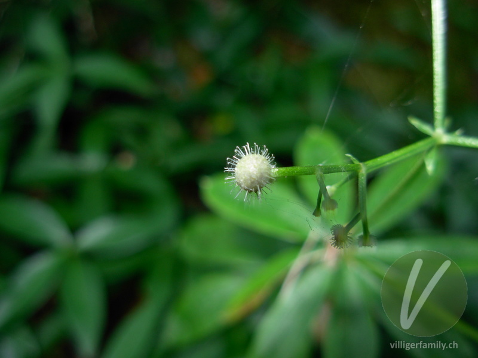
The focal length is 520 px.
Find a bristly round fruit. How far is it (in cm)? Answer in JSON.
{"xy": [251, 169], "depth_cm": 3.4}
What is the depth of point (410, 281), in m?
0.05
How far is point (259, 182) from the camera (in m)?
0.03
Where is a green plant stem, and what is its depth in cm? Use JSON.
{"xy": [358, 167], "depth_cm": 3.7}
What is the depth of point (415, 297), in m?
0.05
